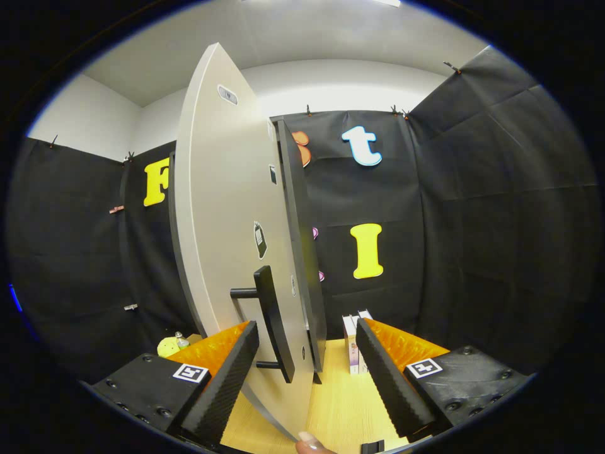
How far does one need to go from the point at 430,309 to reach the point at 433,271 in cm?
26.1

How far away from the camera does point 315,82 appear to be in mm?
1087

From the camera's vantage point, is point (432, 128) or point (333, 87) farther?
point (333, 87)

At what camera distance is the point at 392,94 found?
1054 mm

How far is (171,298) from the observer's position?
934 mm

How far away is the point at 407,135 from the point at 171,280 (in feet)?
5.522

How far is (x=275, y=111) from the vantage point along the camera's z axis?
1.085 metres

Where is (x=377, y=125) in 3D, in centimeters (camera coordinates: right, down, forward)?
(44.6, -70.9, 104.5)

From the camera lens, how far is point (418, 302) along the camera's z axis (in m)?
0.997

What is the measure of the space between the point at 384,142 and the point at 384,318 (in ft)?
3.841

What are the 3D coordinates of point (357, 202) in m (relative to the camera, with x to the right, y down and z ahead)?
(0.284, -0.146, 1.037)

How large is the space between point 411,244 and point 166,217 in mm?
1373

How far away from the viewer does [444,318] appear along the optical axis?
0.805 meters

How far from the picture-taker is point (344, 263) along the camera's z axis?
1035 millimetres

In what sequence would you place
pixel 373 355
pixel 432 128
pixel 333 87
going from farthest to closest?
pixel 333 87 → pixel 432 128 → pixel 373 355

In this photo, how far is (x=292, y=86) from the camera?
1.094 metres

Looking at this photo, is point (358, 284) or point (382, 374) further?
point (358, 284)
